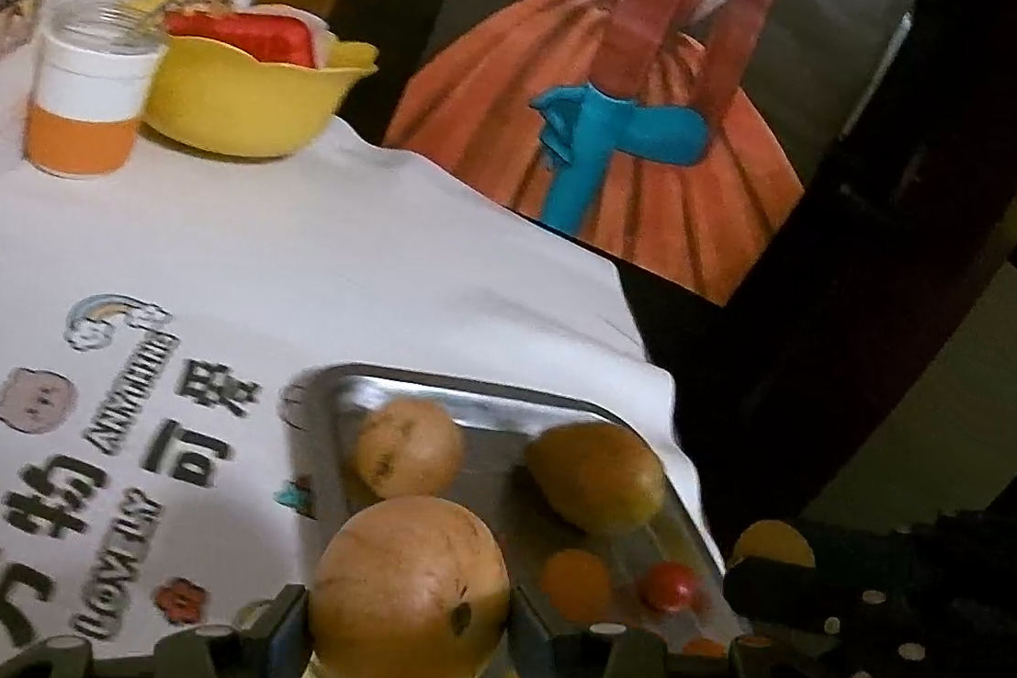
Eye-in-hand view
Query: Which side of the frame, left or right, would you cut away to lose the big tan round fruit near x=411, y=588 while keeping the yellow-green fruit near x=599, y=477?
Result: Left
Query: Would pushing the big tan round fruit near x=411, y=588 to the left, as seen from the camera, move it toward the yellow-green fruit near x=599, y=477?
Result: No
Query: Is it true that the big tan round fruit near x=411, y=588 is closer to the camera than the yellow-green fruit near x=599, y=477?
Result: Yes
